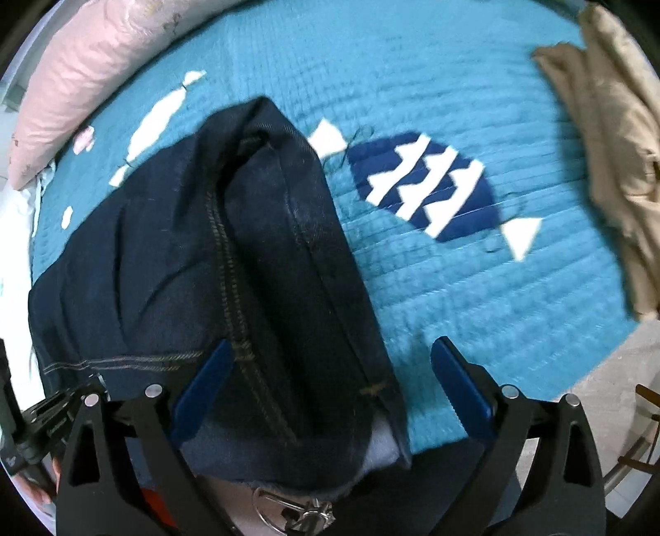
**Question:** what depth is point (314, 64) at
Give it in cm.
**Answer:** 17

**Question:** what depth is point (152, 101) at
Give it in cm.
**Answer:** 22

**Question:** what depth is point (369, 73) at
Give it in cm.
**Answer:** 16

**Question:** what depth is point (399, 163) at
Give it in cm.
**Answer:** 15

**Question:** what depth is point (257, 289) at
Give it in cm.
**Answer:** 13

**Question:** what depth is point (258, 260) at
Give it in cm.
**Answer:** 14

